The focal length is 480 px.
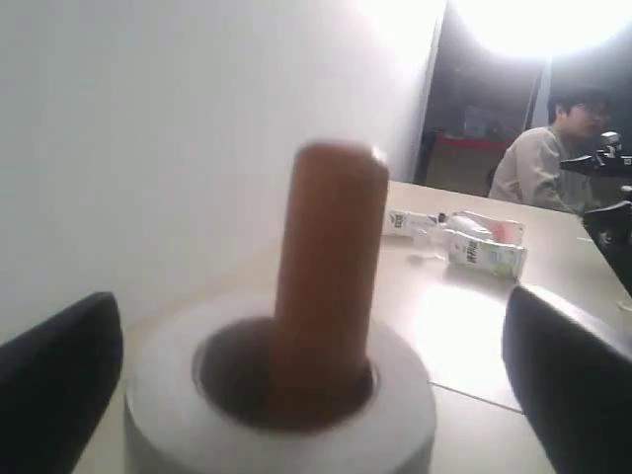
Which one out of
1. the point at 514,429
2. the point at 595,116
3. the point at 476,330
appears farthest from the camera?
the point at 595,116

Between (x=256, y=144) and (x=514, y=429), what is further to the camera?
(x=256, y=144)

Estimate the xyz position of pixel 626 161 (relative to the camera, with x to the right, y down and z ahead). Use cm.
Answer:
(81.1, -13.9, 127.4)

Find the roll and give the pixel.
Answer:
[287, 416]

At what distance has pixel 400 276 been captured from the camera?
0.970 meters

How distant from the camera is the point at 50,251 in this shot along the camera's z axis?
50.9 centimetres

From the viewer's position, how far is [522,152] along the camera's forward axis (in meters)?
1.926

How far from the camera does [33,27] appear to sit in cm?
44.5

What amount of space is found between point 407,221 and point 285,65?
519 mm

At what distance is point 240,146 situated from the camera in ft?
2.699

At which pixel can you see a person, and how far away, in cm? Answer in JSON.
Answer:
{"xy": [548, 148], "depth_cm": 192.2}

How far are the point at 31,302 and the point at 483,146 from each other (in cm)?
287.0

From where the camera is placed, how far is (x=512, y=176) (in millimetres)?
1967

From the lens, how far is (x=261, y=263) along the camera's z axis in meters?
0.956

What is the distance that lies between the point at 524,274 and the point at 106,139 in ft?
2.892

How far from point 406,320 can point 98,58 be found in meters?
0.568

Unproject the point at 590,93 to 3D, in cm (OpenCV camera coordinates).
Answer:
(114.3, -50.4, 203.4)

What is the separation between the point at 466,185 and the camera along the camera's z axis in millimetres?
2999

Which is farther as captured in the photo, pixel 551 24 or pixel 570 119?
pixel 551 24
